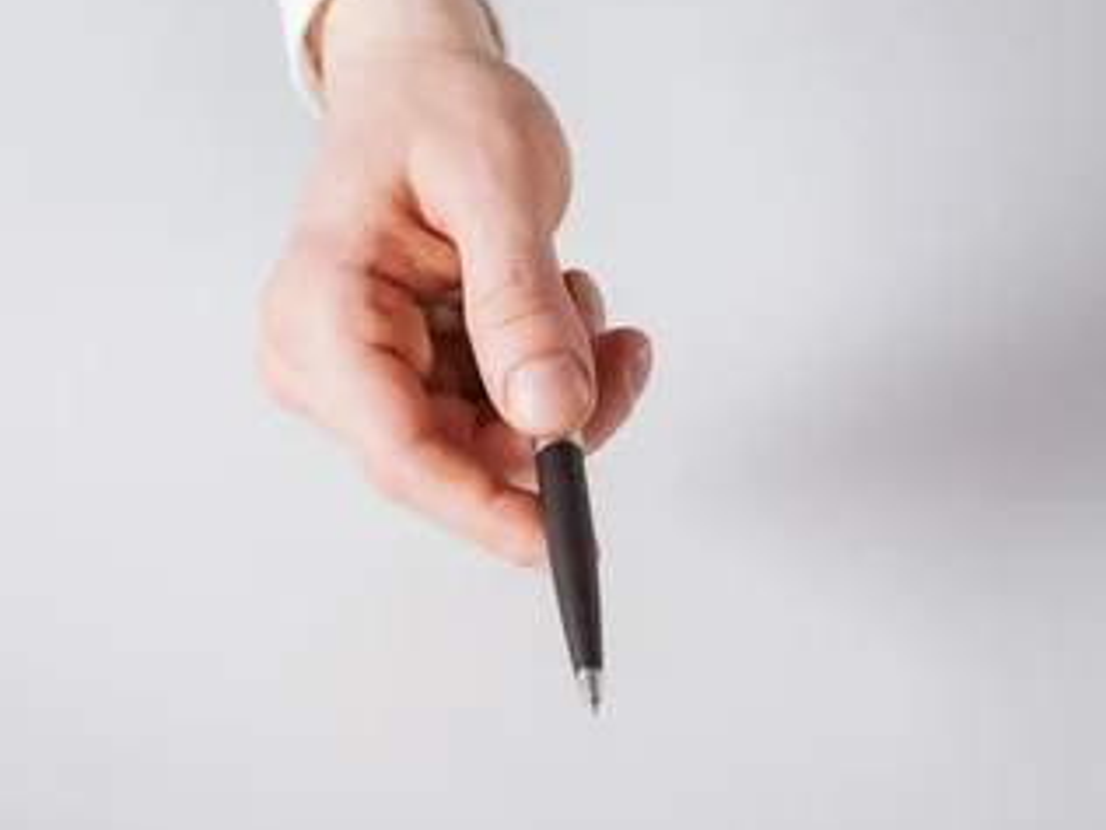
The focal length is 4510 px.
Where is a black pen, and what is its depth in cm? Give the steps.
Position in the image: (572, 558)
Edges: (558, 439), (593, 712)
Span in pixels = sqrt((593 - 558)^2 + (712 - 439)^2) = 275 px
True span: about 6.5 cm
Distance = focal length * true span / span in pixels = 4510 * 6.5 / 275 = 106.6 cm
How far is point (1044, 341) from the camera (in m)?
1.245
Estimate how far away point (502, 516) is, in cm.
107.9
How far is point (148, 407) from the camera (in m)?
1.192
